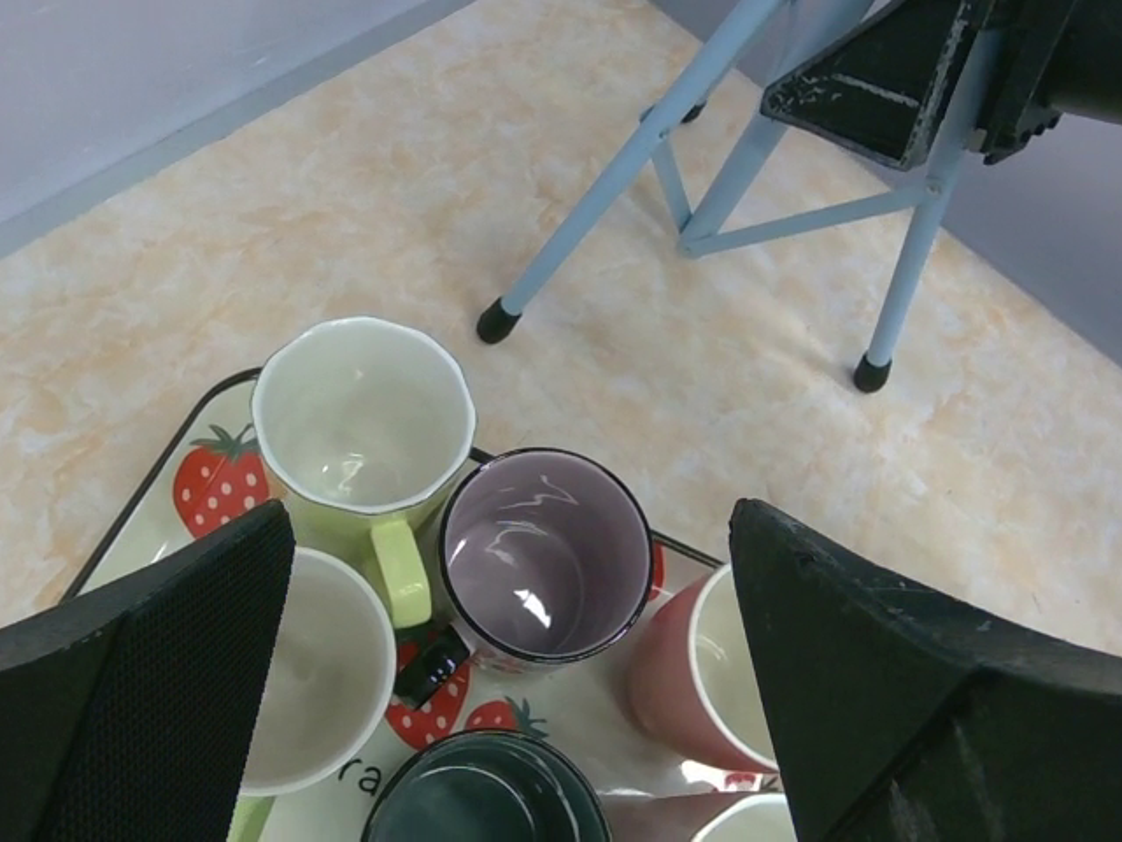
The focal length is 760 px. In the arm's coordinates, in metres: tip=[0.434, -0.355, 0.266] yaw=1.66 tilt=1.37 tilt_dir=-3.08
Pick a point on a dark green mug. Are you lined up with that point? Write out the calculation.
Dark green mug: at (489, 784)
Spot straight below the gripper: (438, 673)
Gap right in the image ≈ 0.029 m
Gap up in the image ≈ -0.036 m
Image right, in the arm's axes = (cos(yaw), sin(yaw)) = (cos(1.66), sin(1.66)) = (-0.089, 0.996)
Image up, in the arm's axes = (-sin(yaw), cos(yaw)) = (-0.996, -0.089)
Move = gap right * image right + gap up * image up = 0.029 * (-0.089, 0.996) + (-0.036) * (-0.996, -0.089) = (0.033, 0.032) m
Target = tip + move = (0.434, -0.355) + (0.033, 0.032) = (0.467, -0.323) m
Distance to move = sqrt(0.033^2 + 0.032^2) = 0.046 m
Lined up (within 0.02 m)? 0.046 >= 0.02, so no
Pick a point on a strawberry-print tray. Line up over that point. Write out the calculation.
Strawberry-print tray: at (205, 481)
Spot straight below the gripper: (438, 673)
Gap right in the image ≈ -0.116 m
Gap up in the image ≈ 0.099 m
Image right, in the arm's axes = (cos(yaw), sin(yaw)) = (cos(1.66), sin(1.66)) = (-0.089, 0.996)
Image up, in the arm's axes = (-sin(yaw), cos(yaw)) = (-0.996, -0.089)
Move = gap right * image right + gap up * image up = -0.116 * (-0.089, 0.996) + 0.099 * (-0.996, -0.089) = (-0.088, -0.124) m
Target = tip + move = (0.434, -0.355) + (-0.088, -0.124) = (0.346, -0.479) m
Distance to move = sqrt((-0.088)^2 + (-0.124)^2) = 0.152 m
Already lined up (within 0.02 m)? 0.152 >= 0.02, so no
